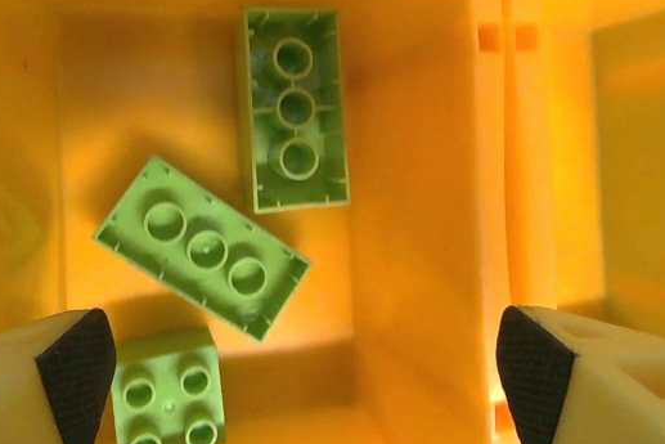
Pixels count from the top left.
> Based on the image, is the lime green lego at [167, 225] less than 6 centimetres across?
Yes
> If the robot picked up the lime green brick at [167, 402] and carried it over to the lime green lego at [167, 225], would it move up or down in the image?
up
